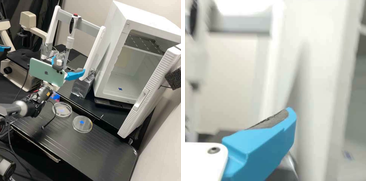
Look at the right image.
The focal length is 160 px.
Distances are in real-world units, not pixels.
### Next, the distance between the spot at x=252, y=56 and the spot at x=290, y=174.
Best guess: 884mm.

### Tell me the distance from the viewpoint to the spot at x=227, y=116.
1067mm, roughly.

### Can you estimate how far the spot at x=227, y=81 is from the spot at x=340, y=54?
912mm or so.

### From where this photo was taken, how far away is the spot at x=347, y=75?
Around 263mm.

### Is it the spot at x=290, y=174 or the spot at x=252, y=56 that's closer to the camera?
The spot at x=290, y=174 is closer to the camera.

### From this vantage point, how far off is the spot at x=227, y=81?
Close to 1068mm.

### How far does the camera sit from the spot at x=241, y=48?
About 1060mm.

